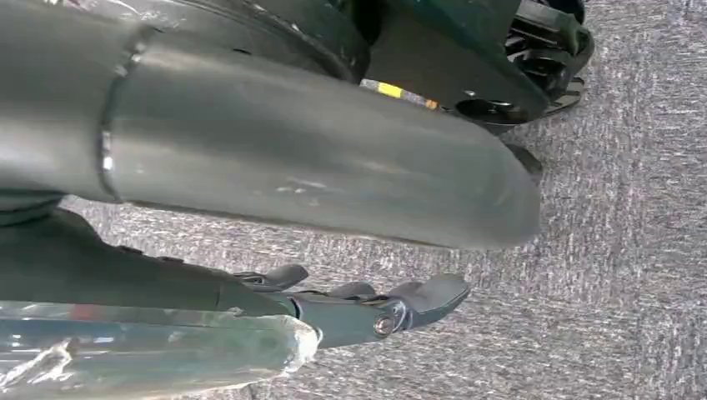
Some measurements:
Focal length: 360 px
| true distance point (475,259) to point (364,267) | 4.7 inches. |
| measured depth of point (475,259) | 14.9 inches. |
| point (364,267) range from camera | 16.1 inches. |
